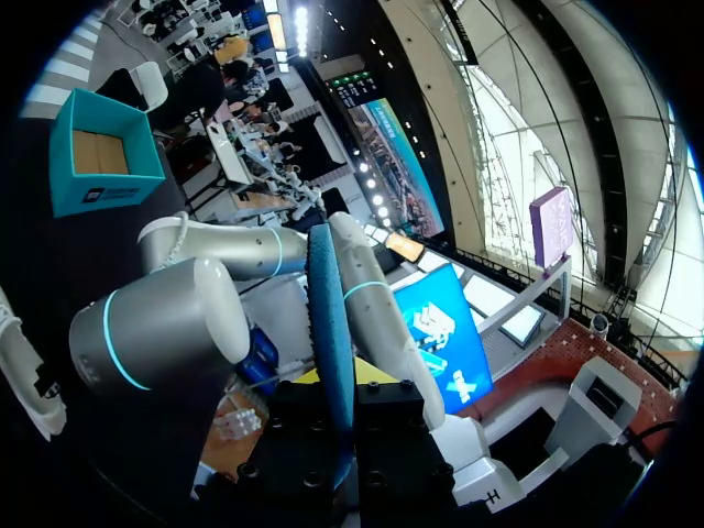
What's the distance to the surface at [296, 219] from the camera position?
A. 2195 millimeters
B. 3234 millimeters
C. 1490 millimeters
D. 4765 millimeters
B
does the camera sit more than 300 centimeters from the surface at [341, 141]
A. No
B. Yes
B
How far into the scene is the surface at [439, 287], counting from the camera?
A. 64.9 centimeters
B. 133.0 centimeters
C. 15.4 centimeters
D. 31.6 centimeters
B
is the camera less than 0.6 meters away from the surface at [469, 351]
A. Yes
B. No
B
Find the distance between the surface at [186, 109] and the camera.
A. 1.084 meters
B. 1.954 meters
A
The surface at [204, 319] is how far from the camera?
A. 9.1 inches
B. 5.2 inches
B
